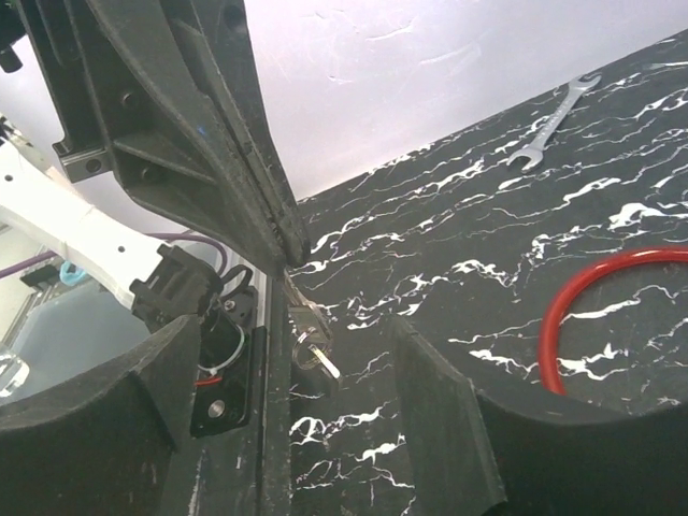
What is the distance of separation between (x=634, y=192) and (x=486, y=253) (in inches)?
5.63

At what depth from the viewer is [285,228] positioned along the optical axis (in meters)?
0.15

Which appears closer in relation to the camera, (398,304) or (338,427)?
(338,427)

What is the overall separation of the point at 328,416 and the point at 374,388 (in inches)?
1.96

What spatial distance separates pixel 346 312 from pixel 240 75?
1.262 feet

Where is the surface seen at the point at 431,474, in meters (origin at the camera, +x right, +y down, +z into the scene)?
(0.019, 0.048, 0.104)

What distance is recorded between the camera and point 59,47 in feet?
0.46

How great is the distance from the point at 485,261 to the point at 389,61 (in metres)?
0.33

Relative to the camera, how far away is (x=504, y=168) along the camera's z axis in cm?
56.4

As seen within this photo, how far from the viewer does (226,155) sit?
0.14 m

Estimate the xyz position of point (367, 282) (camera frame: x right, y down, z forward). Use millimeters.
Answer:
(25, 27, 529)

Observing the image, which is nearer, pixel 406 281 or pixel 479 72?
pixel 406 281

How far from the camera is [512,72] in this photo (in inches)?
26.62

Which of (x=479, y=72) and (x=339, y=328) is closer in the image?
(x=339, y=328)

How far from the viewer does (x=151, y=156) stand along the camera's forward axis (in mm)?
158

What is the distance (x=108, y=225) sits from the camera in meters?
0.43

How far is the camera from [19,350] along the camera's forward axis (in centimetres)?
76.5

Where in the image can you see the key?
[310,331]
